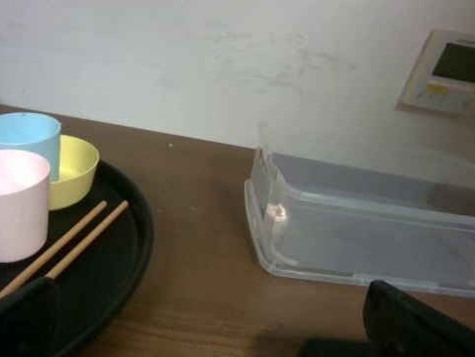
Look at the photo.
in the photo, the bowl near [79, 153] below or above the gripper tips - above
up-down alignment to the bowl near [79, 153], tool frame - 7.2 centimeters down
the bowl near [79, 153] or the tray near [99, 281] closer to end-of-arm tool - the tray
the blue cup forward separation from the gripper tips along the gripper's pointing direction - 27.7 centimeters
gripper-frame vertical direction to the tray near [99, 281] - down
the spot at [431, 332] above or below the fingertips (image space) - below
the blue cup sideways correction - 20.9 centimeters left
